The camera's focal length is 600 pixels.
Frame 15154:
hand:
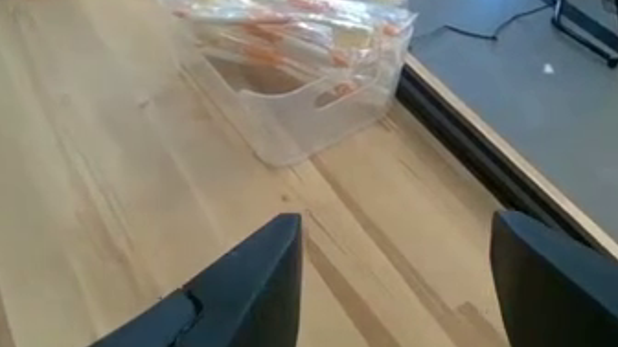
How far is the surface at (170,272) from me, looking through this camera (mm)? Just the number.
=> 401
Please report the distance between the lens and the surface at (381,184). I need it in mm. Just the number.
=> 440
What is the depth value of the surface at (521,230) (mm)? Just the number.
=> 93
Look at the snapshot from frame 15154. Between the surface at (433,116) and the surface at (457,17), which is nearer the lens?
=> surface at (433,116)
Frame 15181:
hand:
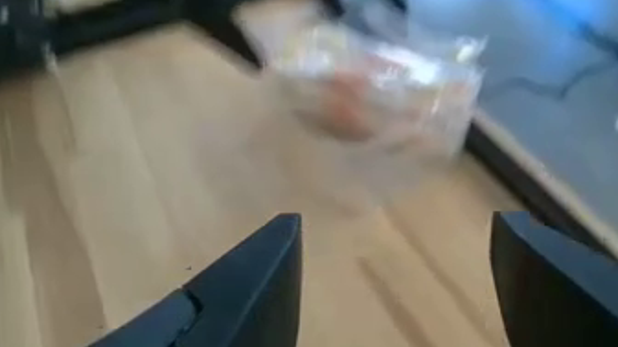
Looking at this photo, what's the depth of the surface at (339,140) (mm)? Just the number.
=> 544
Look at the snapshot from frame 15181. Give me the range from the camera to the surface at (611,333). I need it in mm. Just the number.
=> 66
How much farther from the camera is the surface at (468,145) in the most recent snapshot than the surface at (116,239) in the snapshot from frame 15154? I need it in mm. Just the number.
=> 100
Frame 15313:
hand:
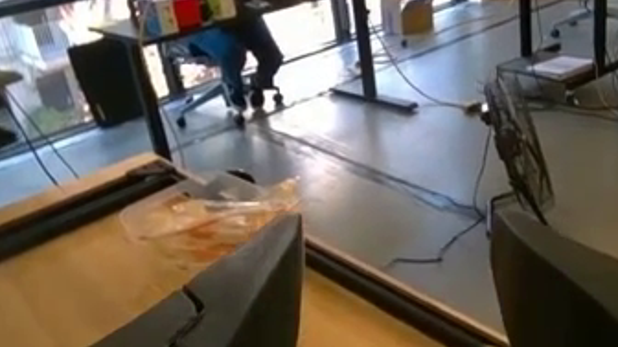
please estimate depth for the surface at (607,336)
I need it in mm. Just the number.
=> 67
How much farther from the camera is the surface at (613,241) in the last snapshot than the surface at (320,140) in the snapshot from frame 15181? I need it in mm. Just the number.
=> 1494
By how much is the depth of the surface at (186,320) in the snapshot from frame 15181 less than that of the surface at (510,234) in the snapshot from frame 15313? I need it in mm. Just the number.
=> 27
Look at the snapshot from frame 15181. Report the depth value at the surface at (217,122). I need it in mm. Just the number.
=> 580
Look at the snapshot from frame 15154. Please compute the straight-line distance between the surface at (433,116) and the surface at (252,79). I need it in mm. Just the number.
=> 157
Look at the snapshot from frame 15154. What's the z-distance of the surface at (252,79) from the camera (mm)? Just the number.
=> 510
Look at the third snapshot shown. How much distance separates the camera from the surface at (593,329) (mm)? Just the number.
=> 70
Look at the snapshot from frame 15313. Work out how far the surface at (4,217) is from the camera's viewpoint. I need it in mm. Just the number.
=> 928
